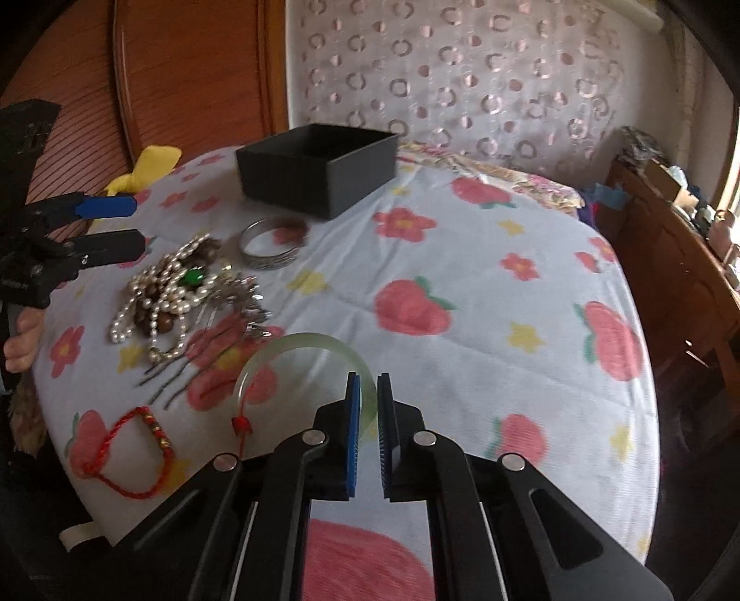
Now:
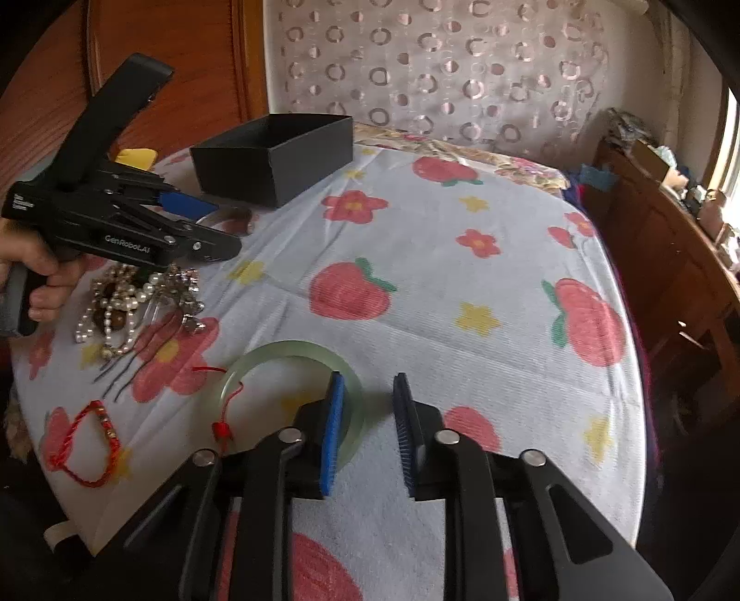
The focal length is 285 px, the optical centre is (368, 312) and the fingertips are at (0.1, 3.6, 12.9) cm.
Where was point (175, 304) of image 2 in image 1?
[235, 311]
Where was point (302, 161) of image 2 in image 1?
[355, 175]
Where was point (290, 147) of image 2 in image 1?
[346, 161]
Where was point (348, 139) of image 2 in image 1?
[393, 156]
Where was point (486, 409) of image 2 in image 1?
[535, 417]
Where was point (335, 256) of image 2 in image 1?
[395, 273]
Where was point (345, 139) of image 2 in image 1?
[391, 156]
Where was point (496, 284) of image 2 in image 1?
[538, 306]
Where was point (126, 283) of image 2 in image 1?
[175, 285]
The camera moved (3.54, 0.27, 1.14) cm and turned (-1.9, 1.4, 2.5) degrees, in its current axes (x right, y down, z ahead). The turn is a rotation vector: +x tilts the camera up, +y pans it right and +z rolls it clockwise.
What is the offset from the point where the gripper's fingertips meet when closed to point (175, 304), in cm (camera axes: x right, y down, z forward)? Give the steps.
In image 1: (235, 311)
Lens distortion: too large to triangulate
Estimated depth ≈ 16.0 cm
Right of the camera ≈ -13.0 cm
Down from the camera ≈ -0.5 cm
From the fingertips = (right, down, depth) - fingertips = (-13.0, -0.5, 16.0) - (0.1, 3.6, 12.9) = (-13.1, -4.1, 3.1) cm
Between the fingers? no
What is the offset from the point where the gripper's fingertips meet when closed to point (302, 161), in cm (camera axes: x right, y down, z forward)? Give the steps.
In image 1: (355, 175)
Lens distortion: too large to triangulate
Estimated depth ≈ 22.3 cm
Right of the camera ≈ -5.9 cm
Down from the camera ≈ -13.4 cm
From the fingertips = (right, down, depth) - fingertips = (-5.9, -13.4, 22.3) - (0.1, 3.6, 12.9) = (-6.0, -17.0, 9.4) cm
Between the fingers? no
